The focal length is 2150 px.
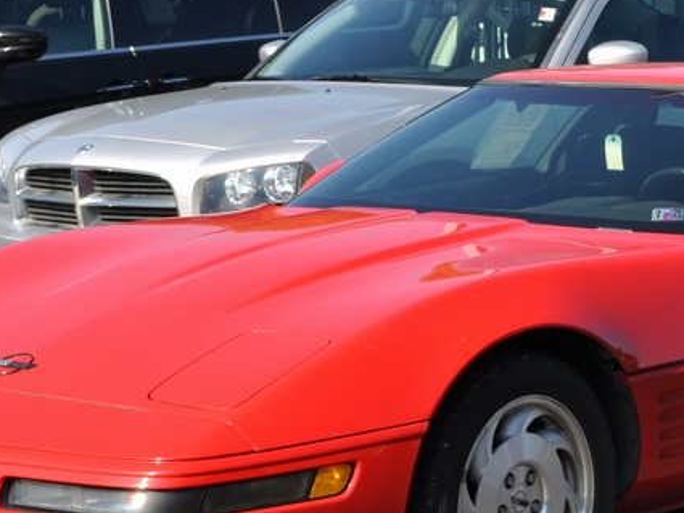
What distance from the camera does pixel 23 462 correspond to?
4.46 metres

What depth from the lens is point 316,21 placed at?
1011 cm

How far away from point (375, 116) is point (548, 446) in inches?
152

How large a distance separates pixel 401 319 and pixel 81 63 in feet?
20.8

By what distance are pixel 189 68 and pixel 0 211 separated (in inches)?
82.3

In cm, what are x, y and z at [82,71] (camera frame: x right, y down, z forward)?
(-128, -92, 1073)

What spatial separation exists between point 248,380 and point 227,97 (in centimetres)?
490

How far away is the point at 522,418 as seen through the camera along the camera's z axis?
483 cm

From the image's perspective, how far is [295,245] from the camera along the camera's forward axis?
17.5 ft

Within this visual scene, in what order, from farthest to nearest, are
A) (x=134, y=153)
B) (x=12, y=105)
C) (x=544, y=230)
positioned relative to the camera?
1. (x=12, y=105)
2. (x=134, y=153)
3. (x=544, y=230)

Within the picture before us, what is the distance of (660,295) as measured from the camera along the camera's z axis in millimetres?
5172

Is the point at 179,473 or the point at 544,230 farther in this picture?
the point at 544,230

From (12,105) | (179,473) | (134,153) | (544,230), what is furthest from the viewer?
(12,105)

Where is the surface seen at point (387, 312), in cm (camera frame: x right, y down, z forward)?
(10, 12, 470)

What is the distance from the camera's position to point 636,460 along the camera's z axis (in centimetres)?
510

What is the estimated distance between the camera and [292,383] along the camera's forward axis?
449 cm

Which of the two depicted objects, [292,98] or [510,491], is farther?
[292,98]

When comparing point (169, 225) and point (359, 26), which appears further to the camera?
point (359, 26)

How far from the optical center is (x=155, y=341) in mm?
4768

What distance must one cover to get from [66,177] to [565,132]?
3.47 meters

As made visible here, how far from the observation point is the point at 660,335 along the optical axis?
5.13 metres

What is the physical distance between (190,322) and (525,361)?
2.47 ft

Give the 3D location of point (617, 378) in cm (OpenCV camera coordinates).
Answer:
(65, 29, 504)
